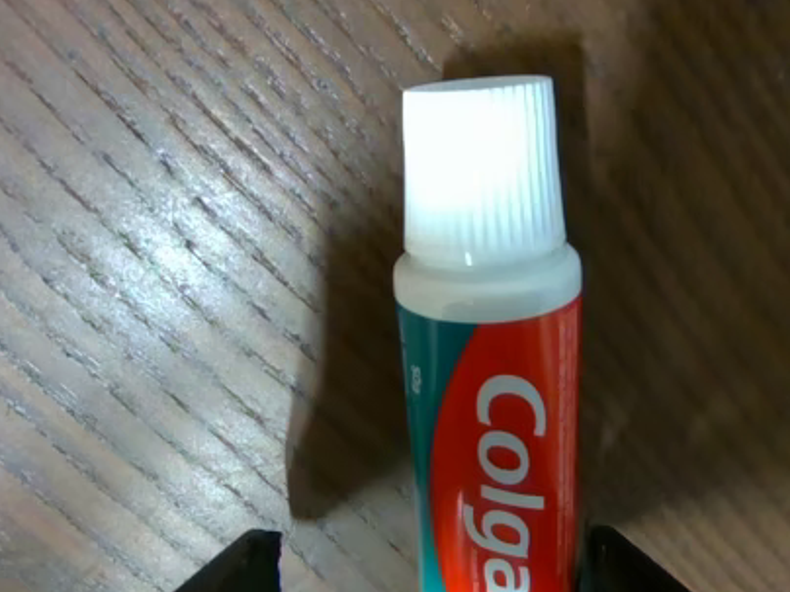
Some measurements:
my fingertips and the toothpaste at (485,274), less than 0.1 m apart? yes
